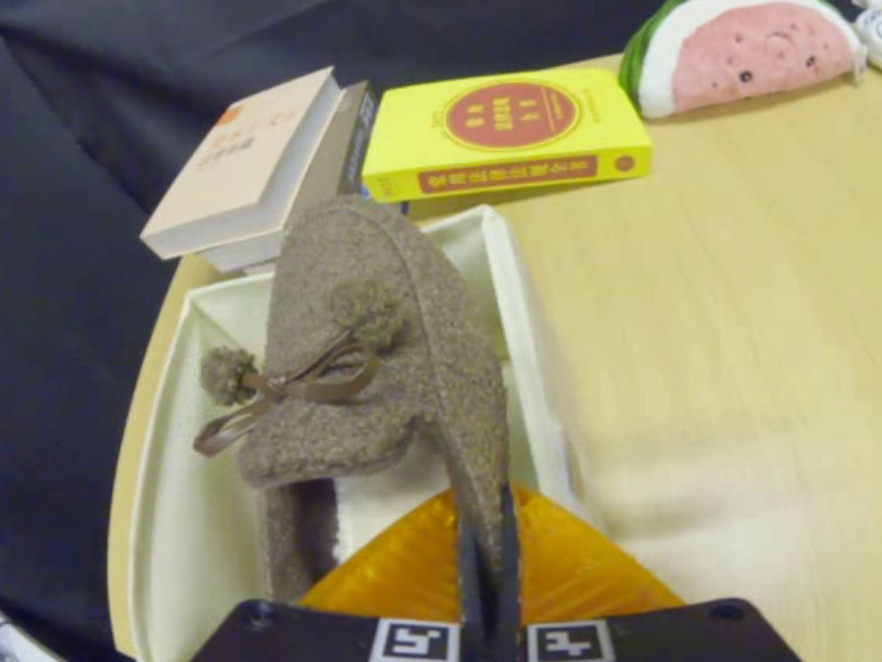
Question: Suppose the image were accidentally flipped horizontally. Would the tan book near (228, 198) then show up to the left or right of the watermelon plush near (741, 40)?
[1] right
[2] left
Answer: [1] right

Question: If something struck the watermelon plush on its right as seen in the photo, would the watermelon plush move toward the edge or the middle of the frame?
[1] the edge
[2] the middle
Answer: [2] the middle

